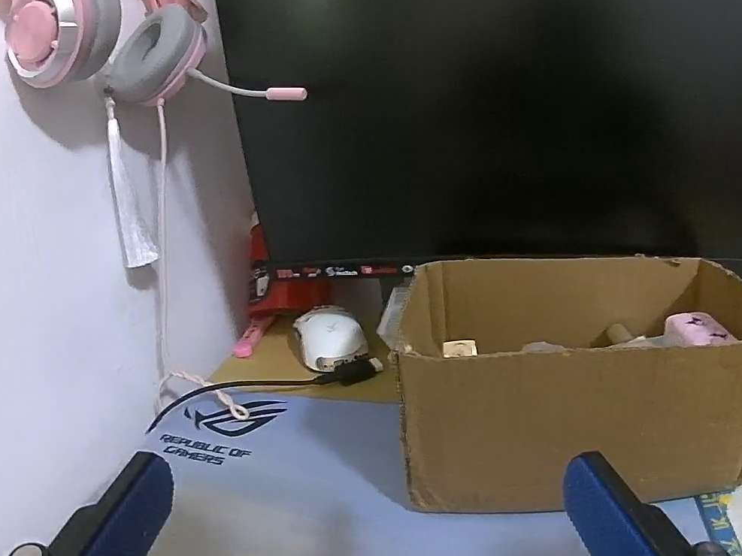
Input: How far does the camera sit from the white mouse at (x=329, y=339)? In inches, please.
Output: ~16.8 inches.
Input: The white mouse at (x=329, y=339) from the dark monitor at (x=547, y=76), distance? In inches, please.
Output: ~11.4 inches.
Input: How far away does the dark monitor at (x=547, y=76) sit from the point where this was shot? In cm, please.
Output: ~26.9 centimetres.
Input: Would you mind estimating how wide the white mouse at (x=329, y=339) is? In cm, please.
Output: ~6.0 centimetres.
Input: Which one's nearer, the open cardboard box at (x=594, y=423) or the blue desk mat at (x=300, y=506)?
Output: The open cardboard box.
